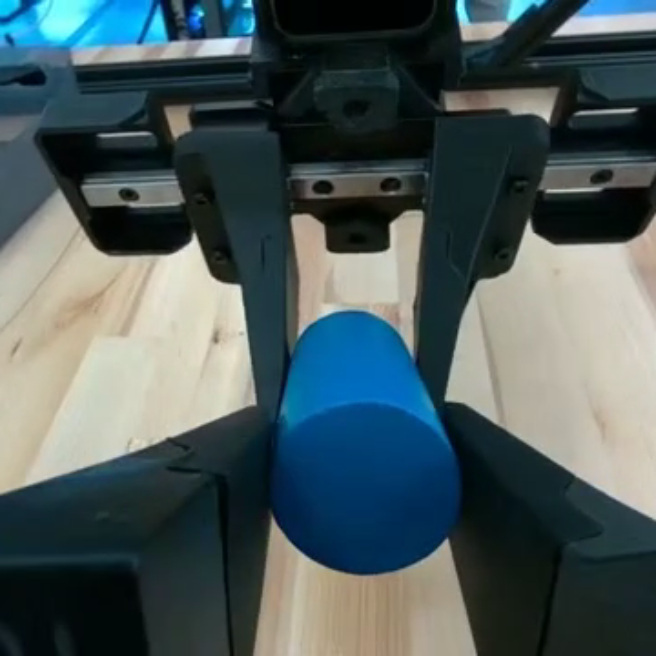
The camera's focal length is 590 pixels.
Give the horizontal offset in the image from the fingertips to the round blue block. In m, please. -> 0.001 m right
